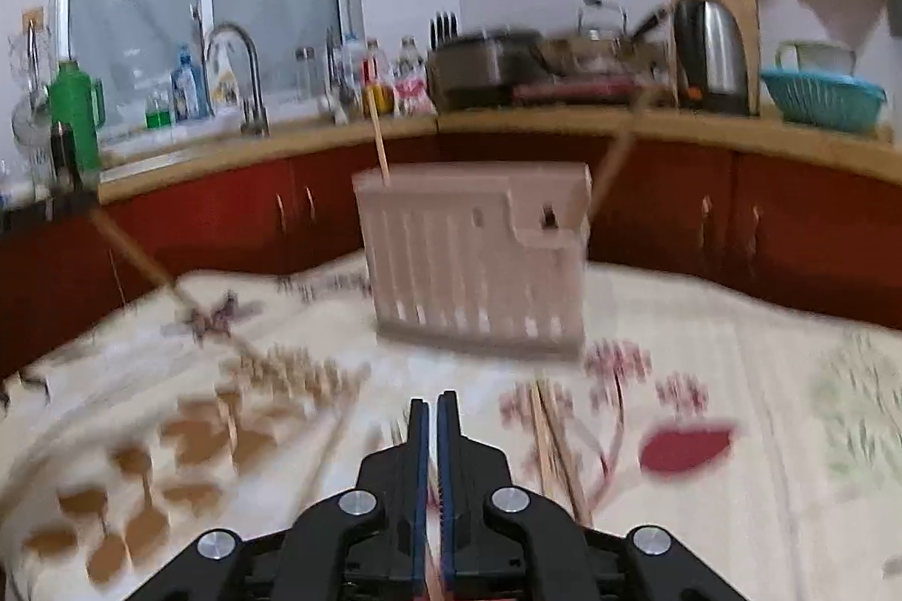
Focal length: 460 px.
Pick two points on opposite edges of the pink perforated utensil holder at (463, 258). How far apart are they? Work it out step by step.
Physical size ~ 15.1 cm
Edge pixels: (470, 344), (472, 163)
Size in pixels = sqrt((472 - 470)**2 + (344 - 163)**2) = 181 px
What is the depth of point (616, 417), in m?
0.285
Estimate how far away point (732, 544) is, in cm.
17.1
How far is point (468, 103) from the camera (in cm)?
112.6
